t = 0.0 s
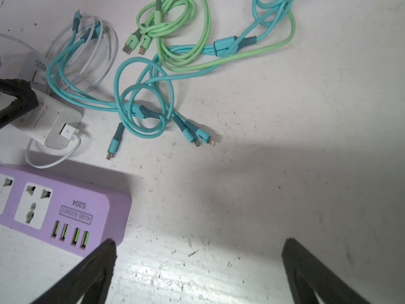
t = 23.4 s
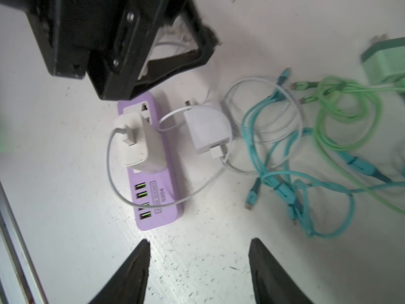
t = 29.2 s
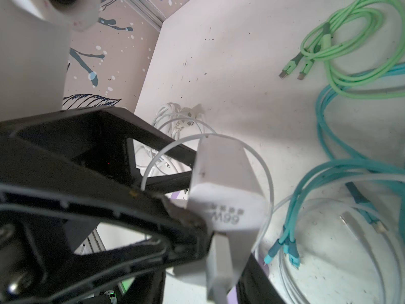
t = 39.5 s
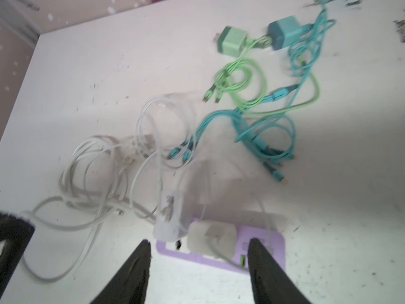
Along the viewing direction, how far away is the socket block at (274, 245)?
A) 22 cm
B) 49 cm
A

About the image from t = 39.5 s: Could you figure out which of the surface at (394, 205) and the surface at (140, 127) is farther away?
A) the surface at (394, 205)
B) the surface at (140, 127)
B

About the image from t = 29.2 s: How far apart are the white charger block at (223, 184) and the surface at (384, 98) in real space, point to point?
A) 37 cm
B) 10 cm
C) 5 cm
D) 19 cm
D

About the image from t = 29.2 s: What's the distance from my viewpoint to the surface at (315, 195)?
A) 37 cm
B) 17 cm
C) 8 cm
B

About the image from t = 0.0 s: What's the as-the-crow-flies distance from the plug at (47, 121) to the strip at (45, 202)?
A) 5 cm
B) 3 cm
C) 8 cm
C

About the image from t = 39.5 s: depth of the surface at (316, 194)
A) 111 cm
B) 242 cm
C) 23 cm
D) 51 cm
C

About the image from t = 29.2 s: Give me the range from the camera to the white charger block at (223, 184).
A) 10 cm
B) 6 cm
B

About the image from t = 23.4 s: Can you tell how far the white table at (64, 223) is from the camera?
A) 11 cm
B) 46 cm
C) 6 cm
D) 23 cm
D

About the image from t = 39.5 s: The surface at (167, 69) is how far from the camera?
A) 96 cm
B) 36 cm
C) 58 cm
B

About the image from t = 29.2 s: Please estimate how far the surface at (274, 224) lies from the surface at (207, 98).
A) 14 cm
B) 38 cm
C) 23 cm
C

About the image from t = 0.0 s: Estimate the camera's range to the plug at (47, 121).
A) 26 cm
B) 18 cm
B

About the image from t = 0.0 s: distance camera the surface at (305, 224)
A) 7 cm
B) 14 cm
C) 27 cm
B

